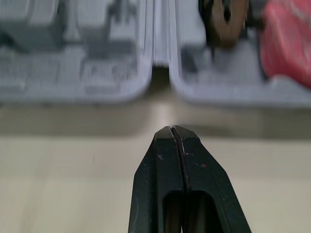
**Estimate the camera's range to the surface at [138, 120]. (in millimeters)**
~98 mm

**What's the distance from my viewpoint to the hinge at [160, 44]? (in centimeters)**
~9.8 cm

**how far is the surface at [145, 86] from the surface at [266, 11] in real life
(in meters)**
~0.076 m

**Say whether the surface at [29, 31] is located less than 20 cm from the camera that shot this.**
yes

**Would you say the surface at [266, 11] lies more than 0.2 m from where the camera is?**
no

